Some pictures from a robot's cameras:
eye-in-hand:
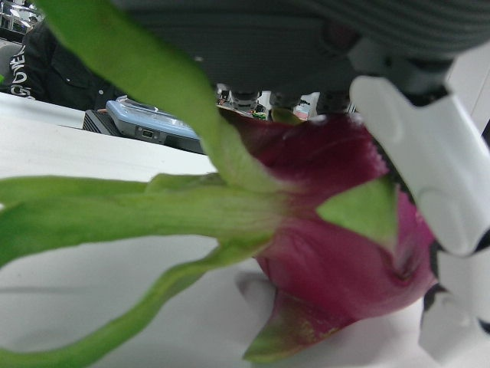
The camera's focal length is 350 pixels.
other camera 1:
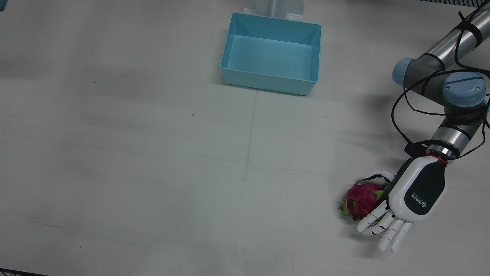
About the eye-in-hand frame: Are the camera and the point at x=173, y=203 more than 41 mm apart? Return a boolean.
true
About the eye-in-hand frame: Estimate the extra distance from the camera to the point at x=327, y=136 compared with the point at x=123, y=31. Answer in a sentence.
The gap is 50 mm.
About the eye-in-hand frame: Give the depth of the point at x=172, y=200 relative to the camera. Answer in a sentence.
The point at x=172, y=200 sits about 99 mm away.
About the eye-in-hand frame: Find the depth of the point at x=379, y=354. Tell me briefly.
160 mm.
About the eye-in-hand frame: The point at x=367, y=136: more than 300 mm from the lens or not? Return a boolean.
false
